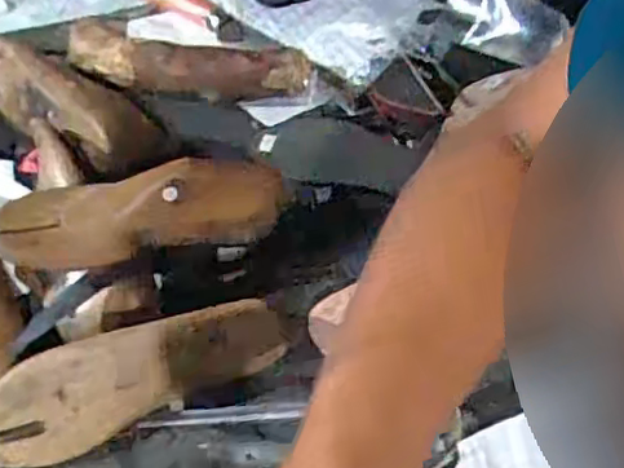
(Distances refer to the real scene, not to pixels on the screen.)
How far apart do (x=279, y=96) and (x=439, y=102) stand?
0.161 metres

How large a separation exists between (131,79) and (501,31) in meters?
0.389

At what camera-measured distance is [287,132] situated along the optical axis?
0.788 metres

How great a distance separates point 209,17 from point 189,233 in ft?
1.179

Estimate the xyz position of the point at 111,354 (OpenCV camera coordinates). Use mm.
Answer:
(-142, 86, 570)

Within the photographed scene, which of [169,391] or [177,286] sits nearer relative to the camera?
[169,391]

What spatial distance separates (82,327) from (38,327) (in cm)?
3.2

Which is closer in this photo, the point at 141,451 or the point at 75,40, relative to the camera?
the point at 141,451

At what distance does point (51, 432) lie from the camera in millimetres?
573

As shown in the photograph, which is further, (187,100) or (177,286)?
(187,100)

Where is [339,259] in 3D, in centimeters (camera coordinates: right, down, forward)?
(2.4, 2.3, 71.6)

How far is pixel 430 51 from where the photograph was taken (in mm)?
826

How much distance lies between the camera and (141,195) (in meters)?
0.628

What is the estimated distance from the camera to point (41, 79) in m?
0.811

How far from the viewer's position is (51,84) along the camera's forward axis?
807mm

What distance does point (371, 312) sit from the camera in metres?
0.305

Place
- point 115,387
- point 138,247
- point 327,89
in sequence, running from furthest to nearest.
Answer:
point 327,89, point 138,247, point 115,387

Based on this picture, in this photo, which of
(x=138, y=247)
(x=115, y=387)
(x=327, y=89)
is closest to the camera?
(x=115, y=387)

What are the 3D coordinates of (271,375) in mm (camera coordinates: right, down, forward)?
(-30, 106, 600)

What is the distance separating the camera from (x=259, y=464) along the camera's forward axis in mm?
573

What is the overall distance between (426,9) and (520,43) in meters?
0.103

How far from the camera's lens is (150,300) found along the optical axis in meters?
0.637

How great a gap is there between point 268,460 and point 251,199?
8.39 inches
